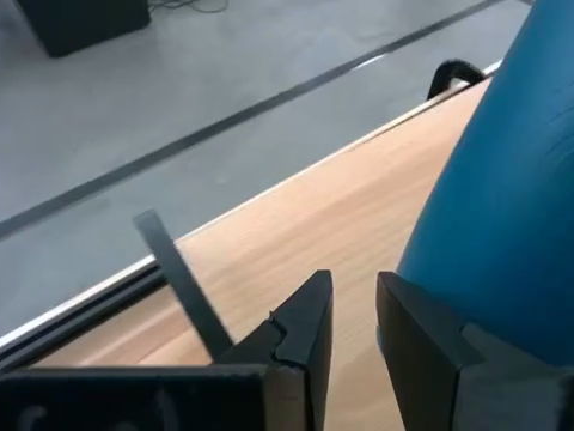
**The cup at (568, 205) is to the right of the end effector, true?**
yes

